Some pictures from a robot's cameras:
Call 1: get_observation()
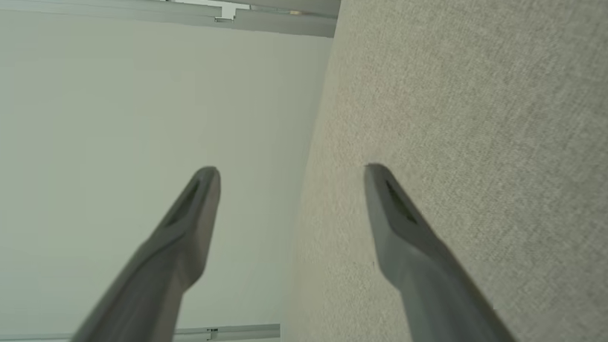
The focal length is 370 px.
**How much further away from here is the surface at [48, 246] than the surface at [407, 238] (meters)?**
0.783

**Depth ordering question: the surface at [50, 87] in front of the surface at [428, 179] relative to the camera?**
No

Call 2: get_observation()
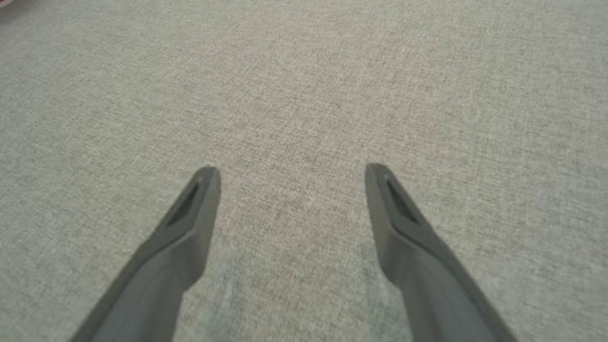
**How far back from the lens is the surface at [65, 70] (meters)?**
0.221

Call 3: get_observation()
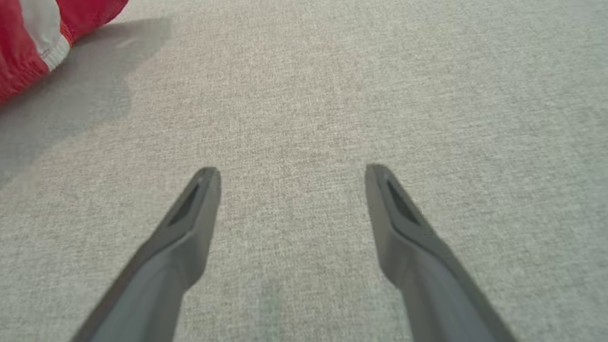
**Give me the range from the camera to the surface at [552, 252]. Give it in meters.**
0.142

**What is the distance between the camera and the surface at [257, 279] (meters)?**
0.146

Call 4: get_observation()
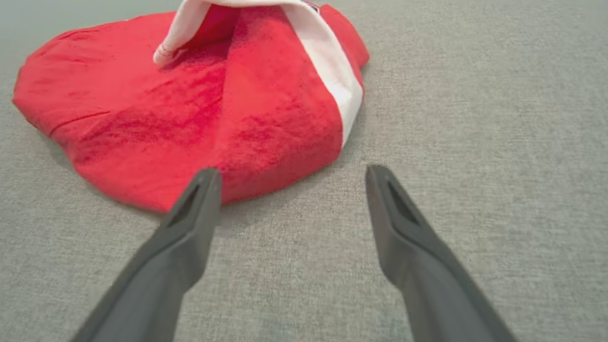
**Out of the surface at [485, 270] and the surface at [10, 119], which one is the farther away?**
surface at [10, 119]

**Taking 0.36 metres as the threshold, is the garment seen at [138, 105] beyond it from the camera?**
No

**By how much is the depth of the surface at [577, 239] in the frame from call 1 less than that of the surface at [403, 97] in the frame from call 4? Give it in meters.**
0.097

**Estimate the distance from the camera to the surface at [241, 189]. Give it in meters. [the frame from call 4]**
0.171

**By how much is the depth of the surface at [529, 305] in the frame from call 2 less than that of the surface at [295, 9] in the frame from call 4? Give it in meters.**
0.068

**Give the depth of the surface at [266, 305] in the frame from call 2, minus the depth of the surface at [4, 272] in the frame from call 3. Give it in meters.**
-0.037

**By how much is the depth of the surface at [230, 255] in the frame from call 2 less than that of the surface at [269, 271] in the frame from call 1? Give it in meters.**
0.958

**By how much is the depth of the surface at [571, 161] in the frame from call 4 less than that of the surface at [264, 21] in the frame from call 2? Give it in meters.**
0.049

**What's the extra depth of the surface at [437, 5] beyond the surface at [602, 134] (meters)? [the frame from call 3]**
0.079

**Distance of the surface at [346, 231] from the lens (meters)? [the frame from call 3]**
0.154

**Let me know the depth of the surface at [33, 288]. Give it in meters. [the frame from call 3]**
0.152

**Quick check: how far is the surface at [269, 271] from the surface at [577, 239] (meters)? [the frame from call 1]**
1.012

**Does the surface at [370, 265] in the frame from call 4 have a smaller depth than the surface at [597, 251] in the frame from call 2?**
No

